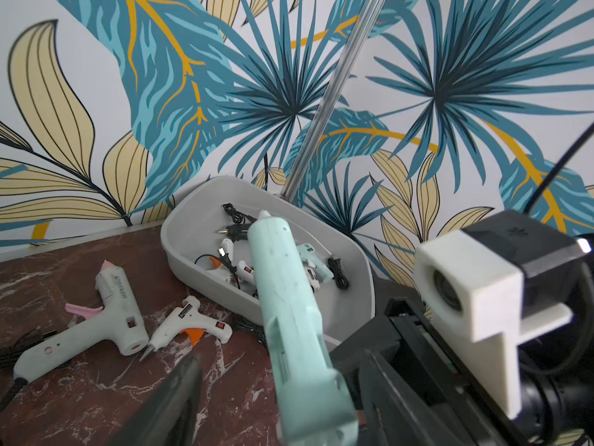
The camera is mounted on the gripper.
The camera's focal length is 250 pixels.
Query: From where the camera stands, is the spot at pixel (324, 102) or the large grey plastic storage box at (186, 230) closer?
Result: the large grey plastic storage box at (186, 230)
Query: At what distance from the camera does the spot at pixel (62, 325) appear? Roughly is fine.
Result: 358 mm
Query: What's the depth of the spot at pixel (1, 363) in this frame? Roughly is fine.
Result: 291 mm
